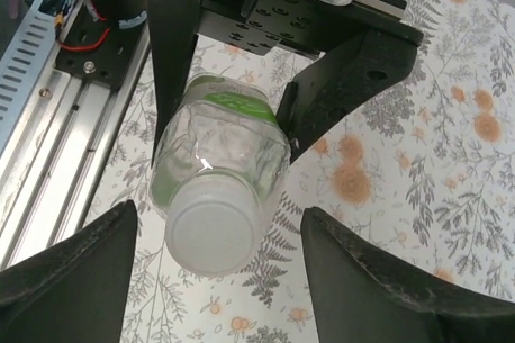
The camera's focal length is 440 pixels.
(1) gripper aperture needed for the bottle?
Solution: 5.6 centimetres
(2) Guess how far the white cap is from the lens.
Solution: 14.7 centimetres
(3) Determine the physical width of the white cap.
Solution: 3.1 centimetres
(4) What is the distance between the camera and the bottle?
Solution: 16.5 centimetres
